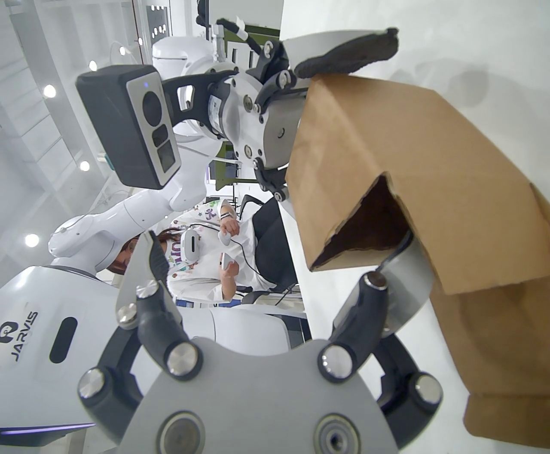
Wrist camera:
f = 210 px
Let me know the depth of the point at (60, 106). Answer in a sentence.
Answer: Relative to the camera, the point at (60, 106) sits at a depth of 360.7 cm.
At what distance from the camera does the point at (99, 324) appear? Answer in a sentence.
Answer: Measured from the camera, the point at (99, 324) is 33.1 cm away.
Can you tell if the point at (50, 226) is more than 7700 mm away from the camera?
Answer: no
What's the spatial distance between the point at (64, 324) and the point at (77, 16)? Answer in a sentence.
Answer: The distance of the point at (64, 324) from the point at (77, 16) is about 619.8 cm.
